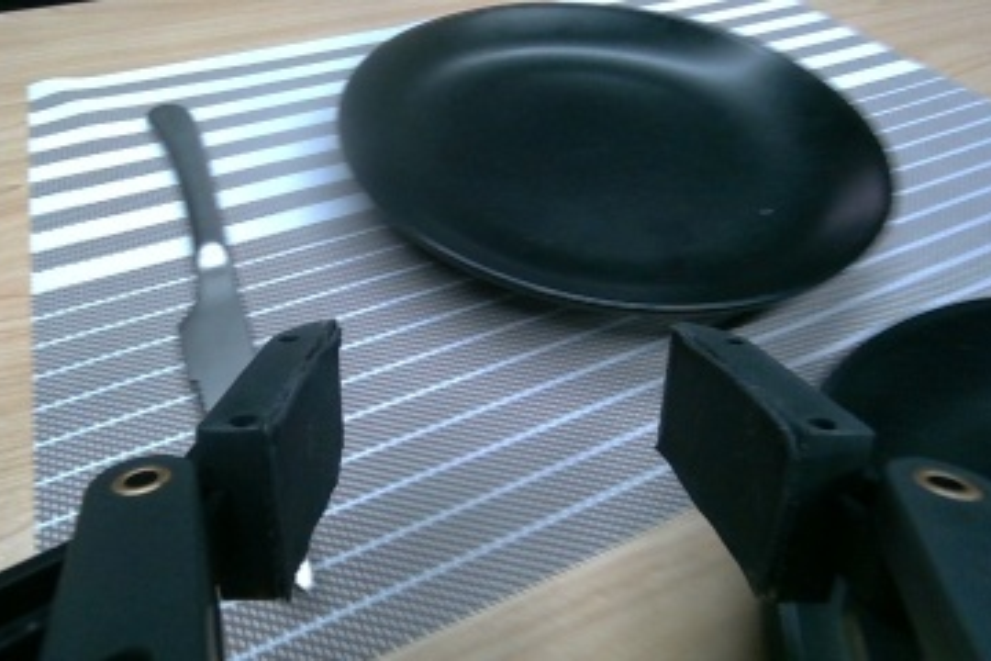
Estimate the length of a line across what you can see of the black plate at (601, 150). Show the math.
True size ≈ 20.1 cm
Edge pixels: (339, 120), (890, 195)
Size in the image = √((890 - 339)² + (195 - 120)²) = 556 px
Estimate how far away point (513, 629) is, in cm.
14.1
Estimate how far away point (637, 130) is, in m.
0.263
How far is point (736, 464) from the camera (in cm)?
8.2
